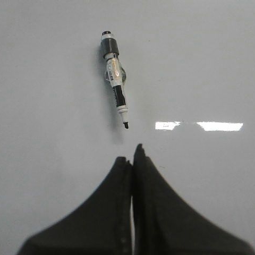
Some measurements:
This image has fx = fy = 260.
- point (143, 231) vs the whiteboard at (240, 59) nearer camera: Point (143, 231)
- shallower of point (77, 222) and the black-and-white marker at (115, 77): Point (77, 222)
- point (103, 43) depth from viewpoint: 14 inches
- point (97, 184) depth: 14 inches
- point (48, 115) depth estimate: 15 inches
